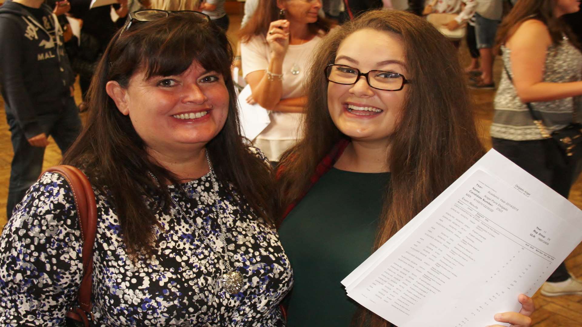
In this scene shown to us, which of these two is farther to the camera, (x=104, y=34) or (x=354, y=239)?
(x=104, y=34)

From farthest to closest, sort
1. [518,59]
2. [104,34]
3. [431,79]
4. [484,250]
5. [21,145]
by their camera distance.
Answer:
[104,34]
[21,145]
[518,59]
[431,79]
[484,250]

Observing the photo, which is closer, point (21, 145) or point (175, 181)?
point (175, 181)

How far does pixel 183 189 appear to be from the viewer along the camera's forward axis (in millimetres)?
1741

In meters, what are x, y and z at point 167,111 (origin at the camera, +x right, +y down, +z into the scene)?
(-0.37, -0.16, 1.63)

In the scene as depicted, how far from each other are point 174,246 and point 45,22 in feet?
9.10

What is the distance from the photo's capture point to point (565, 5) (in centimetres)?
268

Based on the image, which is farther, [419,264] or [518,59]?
[518,59]

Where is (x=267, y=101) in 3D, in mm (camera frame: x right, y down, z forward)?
(-122, -327, 2859)

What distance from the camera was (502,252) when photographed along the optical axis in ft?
4.62

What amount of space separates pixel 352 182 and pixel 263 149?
1187 mm

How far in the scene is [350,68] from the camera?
5.75 ft

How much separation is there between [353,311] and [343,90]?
2.32 ft

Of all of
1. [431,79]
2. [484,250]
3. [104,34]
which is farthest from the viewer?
[104,34]

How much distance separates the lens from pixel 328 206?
6.05 ft

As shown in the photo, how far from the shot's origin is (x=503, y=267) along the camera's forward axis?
1.42m

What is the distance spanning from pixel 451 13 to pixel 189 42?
5510mm

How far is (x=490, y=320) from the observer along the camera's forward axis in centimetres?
146

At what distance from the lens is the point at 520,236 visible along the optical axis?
1.40m

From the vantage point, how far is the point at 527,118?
9.56ft

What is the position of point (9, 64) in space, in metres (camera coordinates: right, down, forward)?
(-1.80, -0.64, 3.47)

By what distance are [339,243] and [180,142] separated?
59 cm

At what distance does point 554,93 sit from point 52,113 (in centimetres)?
324
